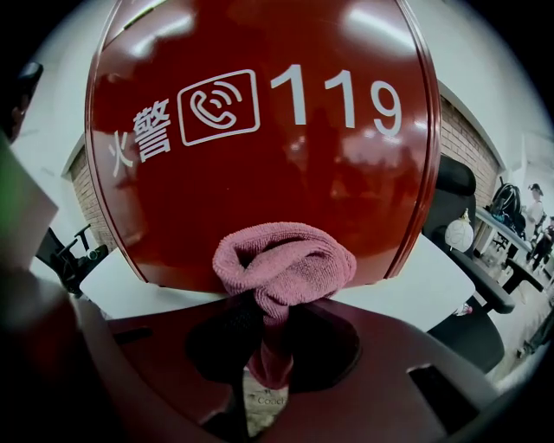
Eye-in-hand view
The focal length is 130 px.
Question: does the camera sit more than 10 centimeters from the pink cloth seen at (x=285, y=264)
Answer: No

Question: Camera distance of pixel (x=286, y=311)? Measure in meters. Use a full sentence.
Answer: From the lens, pixel (x=286, y=311) is about 0.083 meters away.

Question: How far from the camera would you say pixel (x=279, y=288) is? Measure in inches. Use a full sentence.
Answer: Measured from the camera, pixel (x=279, y=288) is 3.1 inches away.

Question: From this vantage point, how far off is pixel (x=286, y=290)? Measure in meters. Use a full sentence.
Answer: From the viewpoint of this photo, pixel (x=286, y=290) is 0.077 meters away.

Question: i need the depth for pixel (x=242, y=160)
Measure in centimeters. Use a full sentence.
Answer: Pixel (x=242, y=160) is at a depth of 6.6 centimeters.

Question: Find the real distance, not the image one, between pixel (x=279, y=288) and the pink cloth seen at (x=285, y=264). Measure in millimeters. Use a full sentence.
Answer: The vector from pixel (x=279, y=288) to the pink cloth seen at (x=285, y=264) has a length of 16 millimeters.

